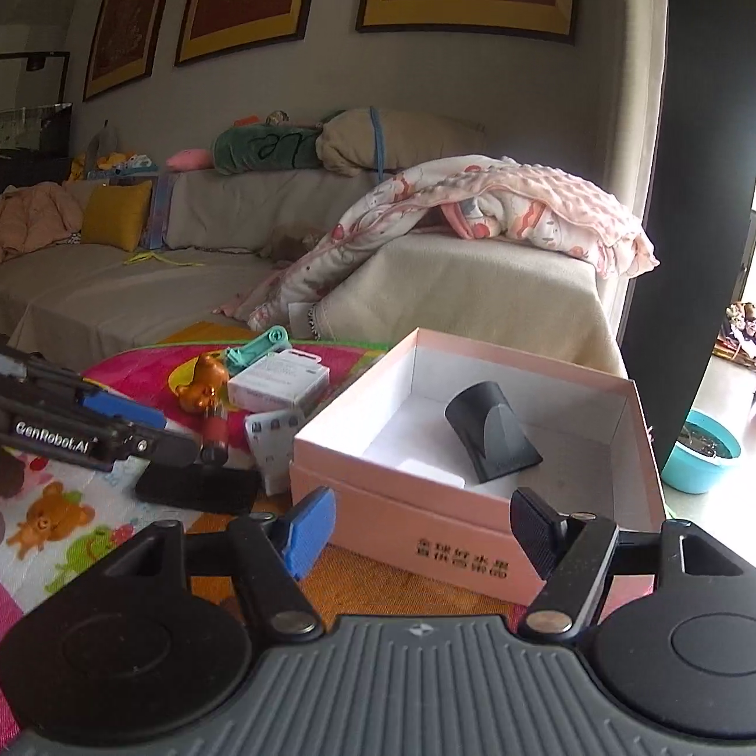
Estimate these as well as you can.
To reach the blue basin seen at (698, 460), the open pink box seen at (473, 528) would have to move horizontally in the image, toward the right.
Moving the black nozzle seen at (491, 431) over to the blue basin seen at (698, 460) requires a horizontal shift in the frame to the right.
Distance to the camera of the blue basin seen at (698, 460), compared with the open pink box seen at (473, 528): farther.
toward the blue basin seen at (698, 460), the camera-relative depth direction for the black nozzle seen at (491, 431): farther
